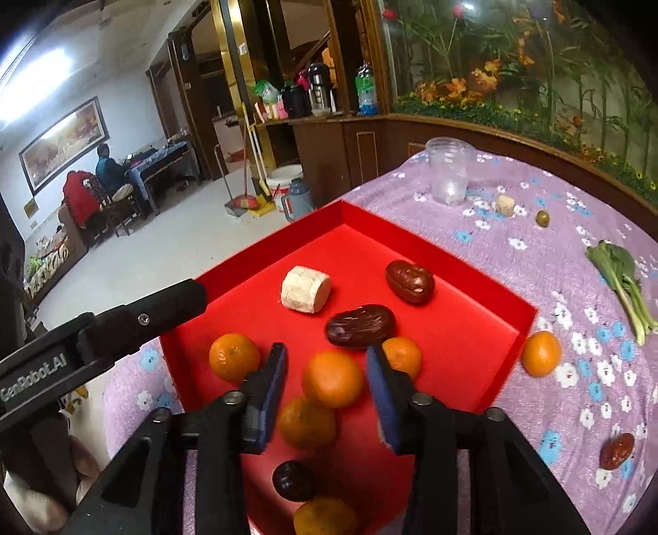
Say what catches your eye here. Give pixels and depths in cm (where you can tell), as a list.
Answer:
- dark wrinkled date [361, 326]: 16.7 cm
- purple flowered tablecloth [535, 255]: 22.5 cm
- pale cylindrical chunk [305, 289]: 19.3 cm
- small dark round fruit [293, 480]: 10.3 cm
- small tangerine [403, 356]: 14.7 cm
- red date [617, 451]

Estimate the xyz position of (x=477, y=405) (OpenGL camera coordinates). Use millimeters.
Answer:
(104, -83, -135)

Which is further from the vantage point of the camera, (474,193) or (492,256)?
(474,193)

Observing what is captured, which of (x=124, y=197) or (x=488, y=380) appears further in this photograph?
(x=124, y=197)

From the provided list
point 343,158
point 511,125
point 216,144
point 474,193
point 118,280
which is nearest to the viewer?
point 474,193

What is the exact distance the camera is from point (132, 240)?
2350 mm

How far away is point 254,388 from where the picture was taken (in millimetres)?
83

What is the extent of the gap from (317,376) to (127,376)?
0.200m

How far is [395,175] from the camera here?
0.393m

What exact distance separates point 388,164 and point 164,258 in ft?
6.289

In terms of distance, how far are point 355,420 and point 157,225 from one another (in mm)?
3138

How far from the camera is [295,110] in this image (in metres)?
1.333

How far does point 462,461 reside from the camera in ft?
0.369

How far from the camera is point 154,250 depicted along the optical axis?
2.027 metres

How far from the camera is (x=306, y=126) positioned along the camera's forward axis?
1.339 meters

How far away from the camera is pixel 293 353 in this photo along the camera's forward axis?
0.612ft

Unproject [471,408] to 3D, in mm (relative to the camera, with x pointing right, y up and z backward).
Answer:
(100, -85, -135)

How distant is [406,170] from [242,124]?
1.929 m
